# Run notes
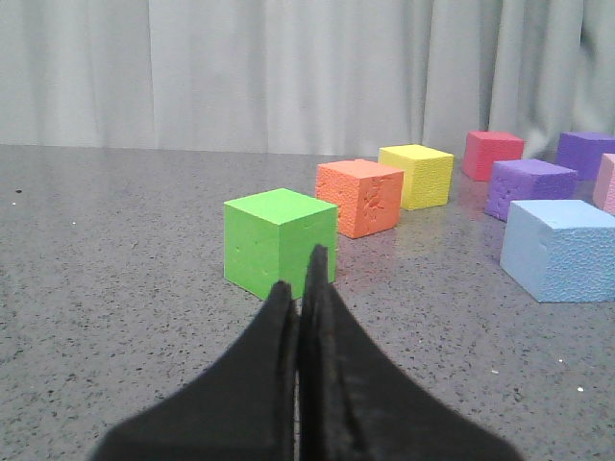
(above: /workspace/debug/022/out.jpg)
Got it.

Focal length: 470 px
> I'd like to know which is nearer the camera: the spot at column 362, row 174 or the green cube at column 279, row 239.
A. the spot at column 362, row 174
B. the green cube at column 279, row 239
B. the green cube at column 279, row 239
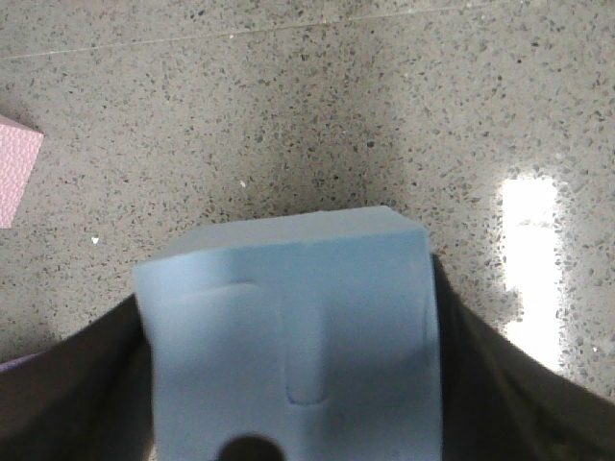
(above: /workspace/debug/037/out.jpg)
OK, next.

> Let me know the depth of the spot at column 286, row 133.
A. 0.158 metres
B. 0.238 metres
B. 0.238 metres
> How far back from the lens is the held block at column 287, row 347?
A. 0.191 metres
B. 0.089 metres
B. 0.089 metres
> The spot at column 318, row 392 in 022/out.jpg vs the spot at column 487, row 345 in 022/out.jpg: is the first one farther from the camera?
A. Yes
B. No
B. No
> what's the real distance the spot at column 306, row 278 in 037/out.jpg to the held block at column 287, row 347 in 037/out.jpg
0.013 metres
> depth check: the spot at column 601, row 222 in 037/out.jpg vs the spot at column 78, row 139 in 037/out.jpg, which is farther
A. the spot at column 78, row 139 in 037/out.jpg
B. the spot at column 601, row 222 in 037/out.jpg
A. the spot at column 78, row 139 in 037/out.jpg
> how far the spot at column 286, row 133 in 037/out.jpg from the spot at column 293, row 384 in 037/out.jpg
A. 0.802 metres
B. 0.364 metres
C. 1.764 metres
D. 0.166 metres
D. 0.166 metres
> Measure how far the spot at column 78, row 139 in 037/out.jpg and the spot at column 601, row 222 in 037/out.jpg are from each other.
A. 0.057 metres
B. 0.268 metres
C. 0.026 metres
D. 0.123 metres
B. 0.268 metres
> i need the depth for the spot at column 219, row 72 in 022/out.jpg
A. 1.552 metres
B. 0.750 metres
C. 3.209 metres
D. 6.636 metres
B. 0.750 metres
